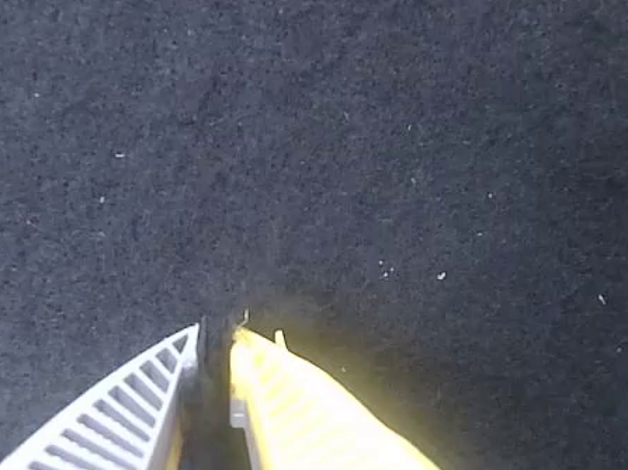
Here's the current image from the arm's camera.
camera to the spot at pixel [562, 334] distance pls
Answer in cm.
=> It's roughly 13.8 centimeters from the lens.
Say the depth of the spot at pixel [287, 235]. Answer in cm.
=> Looks like 13.6 centimeters.
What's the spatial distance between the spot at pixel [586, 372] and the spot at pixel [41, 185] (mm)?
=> Best guess: 122 millimeters.
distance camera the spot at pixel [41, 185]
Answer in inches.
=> Close to 5.3 inches.
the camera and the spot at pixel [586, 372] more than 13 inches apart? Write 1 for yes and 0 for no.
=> 0
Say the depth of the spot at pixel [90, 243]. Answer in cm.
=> I'd estimate 13.3 centimeters.
